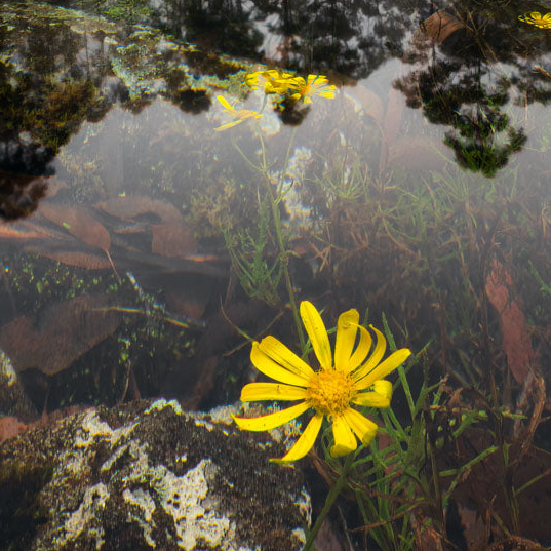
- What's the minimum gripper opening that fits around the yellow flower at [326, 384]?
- 4.3 cm
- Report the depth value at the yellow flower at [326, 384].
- 18.5 cm
